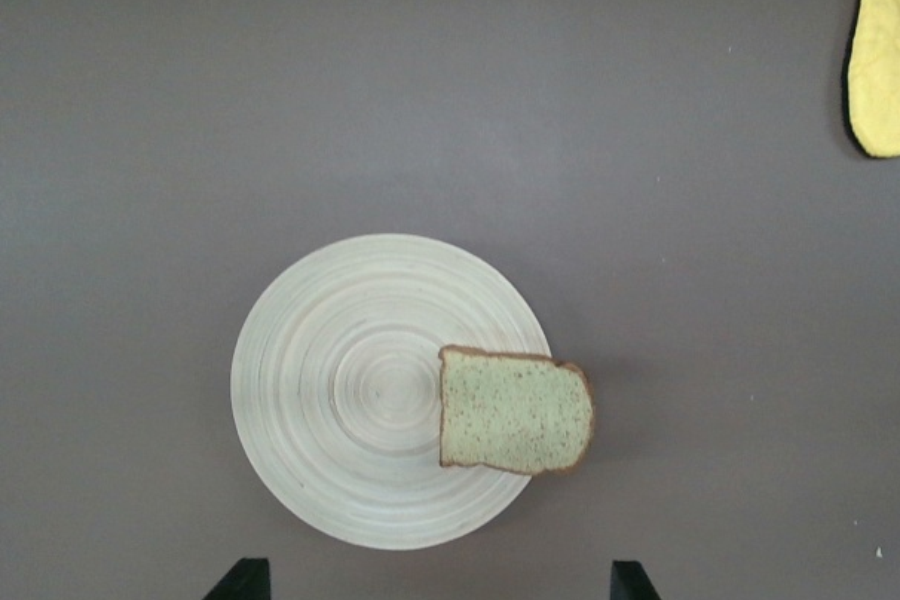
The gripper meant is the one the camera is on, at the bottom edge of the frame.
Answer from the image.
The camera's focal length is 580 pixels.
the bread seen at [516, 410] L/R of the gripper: right
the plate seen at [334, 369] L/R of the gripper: left
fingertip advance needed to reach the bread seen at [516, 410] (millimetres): 352
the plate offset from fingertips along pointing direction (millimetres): 382
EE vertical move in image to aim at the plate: up
